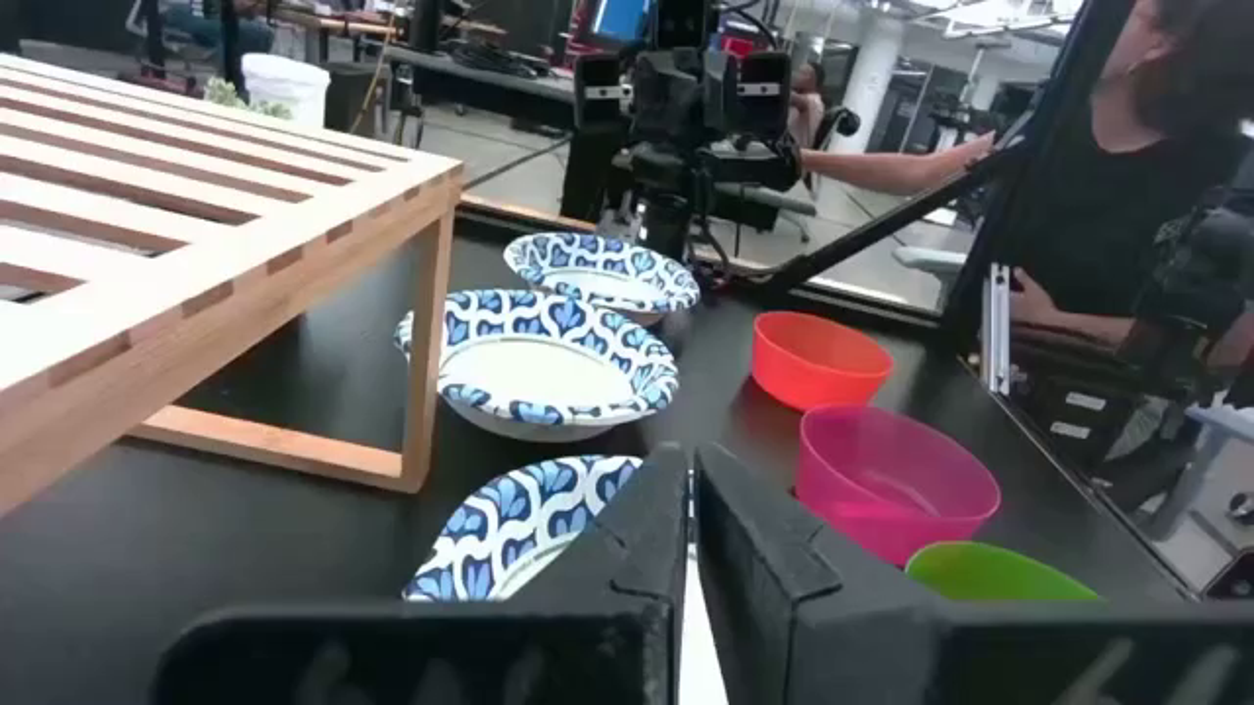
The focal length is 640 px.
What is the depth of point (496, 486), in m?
0.280
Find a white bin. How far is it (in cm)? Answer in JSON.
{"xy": [285, 81], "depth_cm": 370.4}
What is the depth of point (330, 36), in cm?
462.7
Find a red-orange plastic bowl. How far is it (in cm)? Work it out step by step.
Location: (833, 375)
Edges: (753, 345), (879, 387)
Apparent size = sqrt((879 - 753)^2 + (387 - 345)^2) = 133 px
Real size: about 10.5 cm
Distance from the camera = focal length * real size / apparent size = 640 * 10.5 / 133 = 50.5 cm
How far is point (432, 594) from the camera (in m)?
0.223
